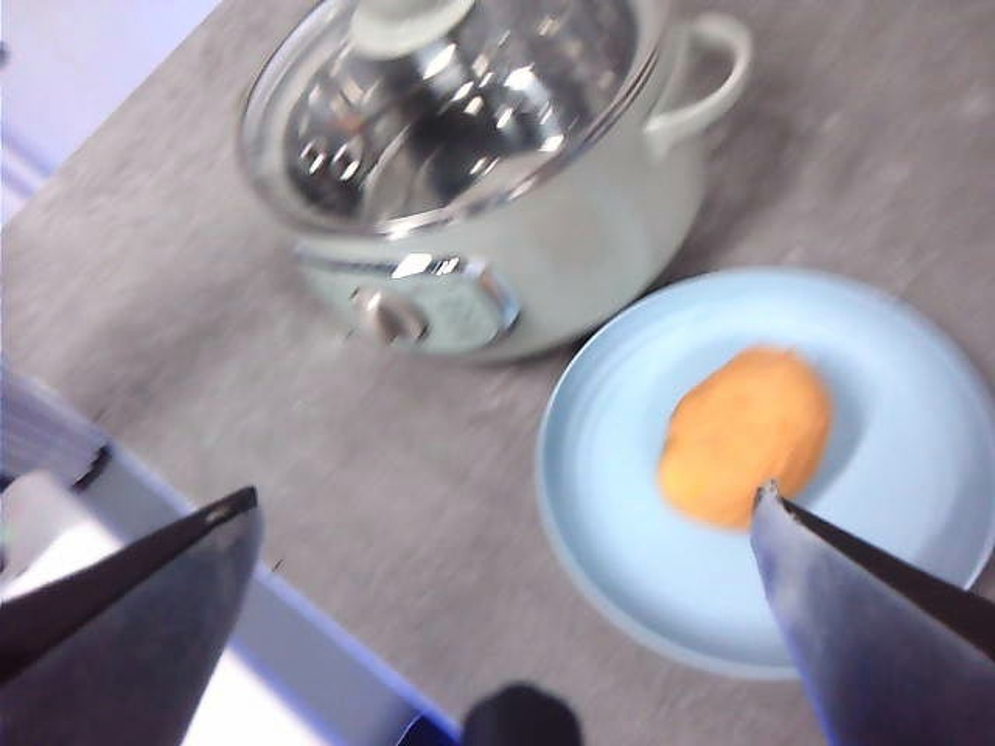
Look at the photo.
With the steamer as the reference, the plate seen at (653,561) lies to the right in the picture.
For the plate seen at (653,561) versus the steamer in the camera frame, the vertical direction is down.
